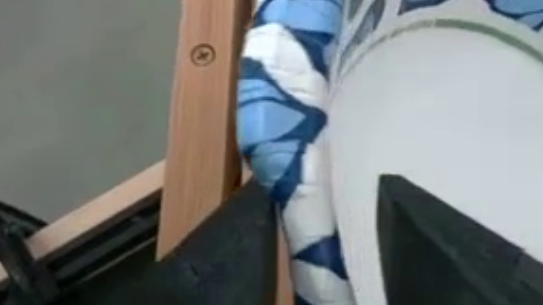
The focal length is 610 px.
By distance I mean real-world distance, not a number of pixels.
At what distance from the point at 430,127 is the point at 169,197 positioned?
0.09 m

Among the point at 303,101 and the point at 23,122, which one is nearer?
the point at 303,101

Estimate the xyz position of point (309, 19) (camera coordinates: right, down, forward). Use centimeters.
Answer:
(0.7, -2.5, 11.4)

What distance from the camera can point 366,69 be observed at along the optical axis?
6.16 inches

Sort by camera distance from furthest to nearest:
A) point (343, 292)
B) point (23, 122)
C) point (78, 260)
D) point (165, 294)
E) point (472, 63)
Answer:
point (23, 122) → point (78, 260) → point (472, 63) → point (343, 292) → point (165, 294)

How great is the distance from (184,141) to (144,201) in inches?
7.48

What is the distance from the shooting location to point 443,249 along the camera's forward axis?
77 millimetres

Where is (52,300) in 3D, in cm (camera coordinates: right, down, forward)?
(-13.0, 8.7, 37.2)

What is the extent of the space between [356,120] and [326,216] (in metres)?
0.06

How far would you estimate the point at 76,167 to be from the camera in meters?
1.34

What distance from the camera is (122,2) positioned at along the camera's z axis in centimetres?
144.1

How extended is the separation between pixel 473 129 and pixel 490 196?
1.8cm

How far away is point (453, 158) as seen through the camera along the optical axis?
164 mm

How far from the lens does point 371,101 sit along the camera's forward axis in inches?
6.12

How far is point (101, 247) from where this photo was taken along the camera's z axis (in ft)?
1.26

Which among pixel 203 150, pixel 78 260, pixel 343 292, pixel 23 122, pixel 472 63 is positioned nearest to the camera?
pixel 343 292

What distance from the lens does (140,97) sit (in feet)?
4.46

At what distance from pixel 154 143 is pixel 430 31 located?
1.20m

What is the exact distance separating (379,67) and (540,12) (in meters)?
0.06

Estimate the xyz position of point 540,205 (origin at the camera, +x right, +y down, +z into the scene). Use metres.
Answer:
(0.074, 0.014, 0.170)

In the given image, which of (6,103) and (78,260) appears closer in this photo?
(78,260)

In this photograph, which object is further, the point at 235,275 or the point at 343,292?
the point at 343,292

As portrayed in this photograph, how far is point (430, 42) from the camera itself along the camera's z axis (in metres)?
0.17
